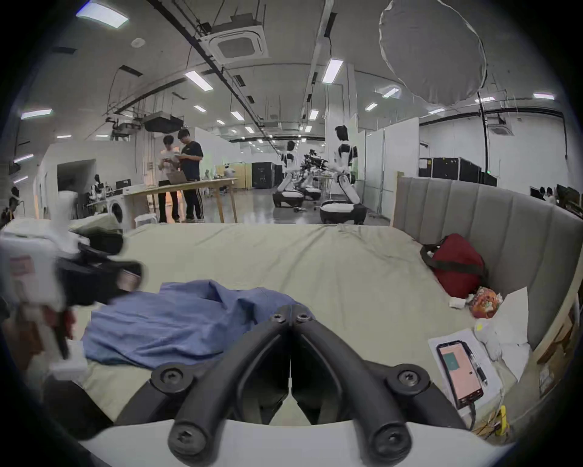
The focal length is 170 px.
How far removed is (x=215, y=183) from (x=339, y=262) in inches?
67.67

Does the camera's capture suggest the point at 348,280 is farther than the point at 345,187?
No

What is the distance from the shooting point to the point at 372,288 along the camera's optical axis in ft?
1.51

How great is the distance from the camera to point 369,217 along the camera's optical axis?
10.271 feet

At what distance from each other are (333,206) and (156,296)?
7.949 feet

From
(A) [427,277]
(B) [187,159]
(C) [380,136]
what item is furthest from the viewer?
(C) [380,136]

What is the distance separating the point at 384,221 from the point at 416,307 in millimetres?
2881

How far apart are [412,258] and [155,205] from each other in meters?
3.79

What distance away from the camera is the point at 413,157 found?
6.445 feet

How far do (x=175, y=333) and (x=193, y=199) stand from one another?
2.92 metres

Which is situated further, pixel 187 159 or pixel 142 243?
pixel 187 159

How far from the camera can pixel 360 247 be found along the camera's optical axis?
74.9cm

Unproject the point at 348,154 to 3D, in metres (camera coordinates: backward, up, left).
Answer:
(-2.166, 1.105, -0.798)

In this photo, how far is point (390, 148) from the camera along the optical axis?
2.51m

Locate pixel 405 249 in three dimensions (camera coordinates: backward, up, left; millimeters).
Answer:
(-697, -74, -539)

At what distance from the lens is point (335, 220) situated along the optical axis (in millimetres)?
2475

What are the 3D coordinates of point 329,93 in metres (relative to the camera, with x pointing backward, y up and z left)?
(-4.591, 4.868, -1.328)

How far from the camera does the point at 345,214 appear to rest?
2391mm

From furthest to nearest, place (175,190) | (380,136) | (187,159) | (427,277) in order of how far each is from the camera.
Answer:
(380,136)
(187,159)
(175,190)
(427,277)

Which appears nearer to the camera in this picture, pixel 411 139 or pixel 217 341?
pixel 217 341

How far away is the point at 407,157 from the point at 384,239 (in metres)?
2.19

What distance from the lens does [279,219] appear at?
3047 millimetres

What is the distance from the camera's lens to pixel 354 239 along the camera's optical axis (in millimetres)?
840
